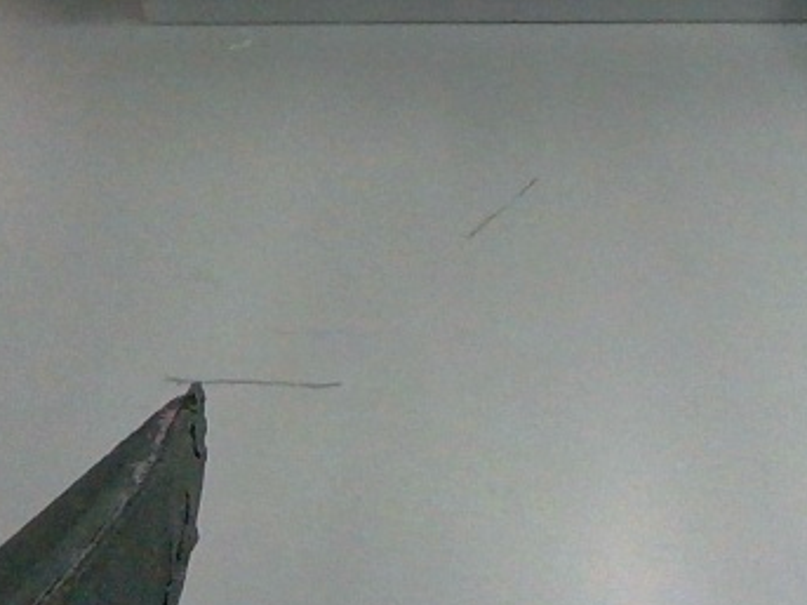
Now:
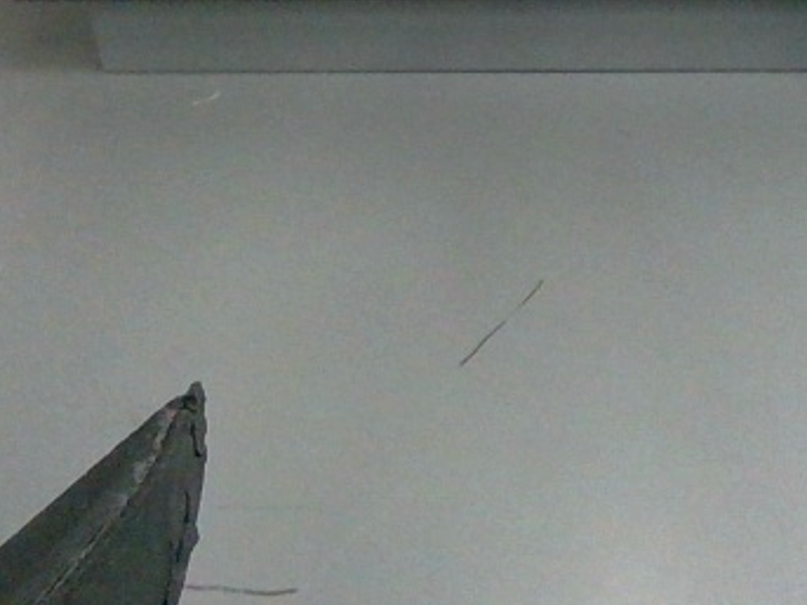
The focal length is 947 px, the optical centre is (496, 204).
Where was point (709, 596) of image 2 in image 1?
[668, 395]
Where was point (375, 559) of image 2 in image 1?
[402, 372]
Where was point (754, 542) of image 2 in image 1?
[705, 360]
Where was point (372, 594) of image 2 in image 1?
[401, 394]
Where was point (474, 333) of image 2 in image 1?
[479, 220]
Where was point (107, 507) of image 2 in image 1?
on the gripper
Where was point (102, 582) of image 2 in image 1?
on the gripper
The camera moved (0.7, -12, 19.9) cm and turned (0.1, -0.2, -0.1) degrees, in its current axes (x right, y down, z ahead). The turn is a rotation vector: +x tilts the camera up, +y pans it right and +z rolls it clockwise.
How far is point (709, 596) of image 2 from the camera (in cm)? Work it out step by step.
Match in image 1: (668, 395)
Lens distortion: small
With the camera's turn undone = (668, 395) rotated by (-0.1, 0.2, 0.1) degrees = (671, 397)
Disparity in y = 397 - 596 = -199 px
Pixels from centre = 397 - 204 = 193 px
Depth = (focal length * move down - pixels from centre * move ahead) / disparity = (947 * (-12) - 193 * 19.9) / (-199) = (-11364 - 3840.7) / (-199) = -15204.7 / (-199) = 76.4 cm
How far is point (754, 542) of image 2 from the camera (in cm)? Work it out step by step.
Match in image 1: (705, 360)
Lens distortion: small
With the camera's turn undone = (705, 360) rotated by (-0.1, 0.2, 0.1) degrees = (708, 362)
Disparity in y = 362 - 542 = -180 px
Pixels from centre = 362 - 204 = 158 px
Depth = (focal length * move down - pixels from centre * move ahead) / disparity = (947 * (-12) - 158 * 19.9) / (-180) = (-11364 - 3144.2) / (-180) = -14508.2 / (-180) = 80.6 cm
